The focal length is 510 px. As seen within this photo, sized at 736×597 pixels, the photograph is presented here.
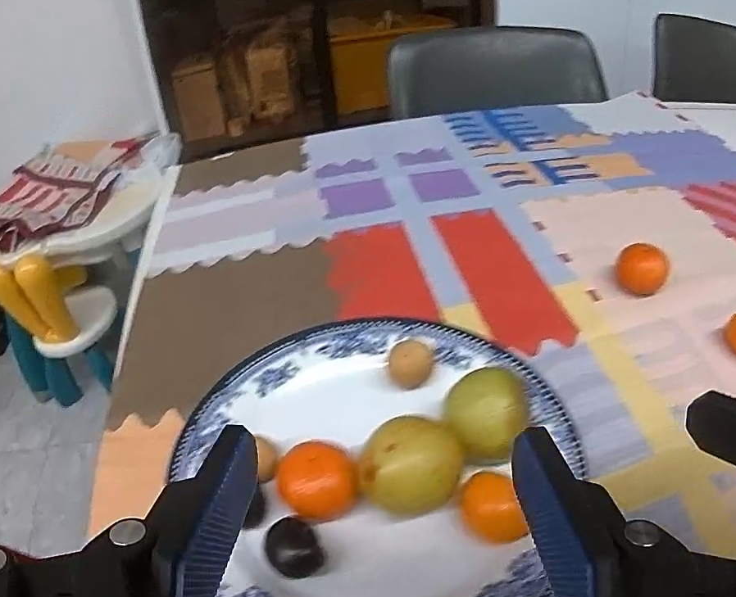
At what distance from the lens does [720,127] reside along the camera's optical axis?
59.7 cm

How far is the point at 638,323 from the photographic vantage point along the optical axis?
31.7 cm

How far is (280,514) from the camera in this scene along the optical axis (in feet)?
0.769

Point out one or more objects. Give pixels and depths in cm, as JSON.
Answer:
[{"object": "long table", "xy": [261, 273], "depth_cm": 40.4}]

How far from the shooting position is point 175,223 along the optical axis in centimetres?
48.7

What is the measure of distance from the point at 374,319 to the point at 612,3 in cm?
121.2

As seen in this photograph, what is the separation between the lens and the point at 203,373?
12.65 inches

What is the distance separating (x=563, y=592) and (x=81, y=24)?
5.436 feet

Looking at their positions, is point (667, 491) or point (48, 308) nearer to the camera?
point (667, 491)

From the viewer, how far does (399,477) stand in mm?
206

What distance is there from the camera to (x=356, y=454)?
0.260 meters

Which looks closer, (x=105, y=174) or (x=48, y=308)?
(x=48, y=308)

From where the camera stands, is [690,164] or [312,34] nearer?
[690,164]

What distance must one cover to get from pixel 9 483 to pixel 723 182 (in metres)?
1.638

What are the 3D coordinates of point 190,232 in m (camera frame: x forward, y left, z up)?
(0.471, 0.174, 0.065)

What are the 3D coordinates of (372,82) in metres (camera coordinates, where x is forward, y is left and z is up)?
(1.190, -0.008, 0.545)

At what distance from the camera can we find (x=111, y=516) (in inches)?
9.35

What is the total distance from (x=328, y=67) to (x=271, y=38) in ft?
0.640
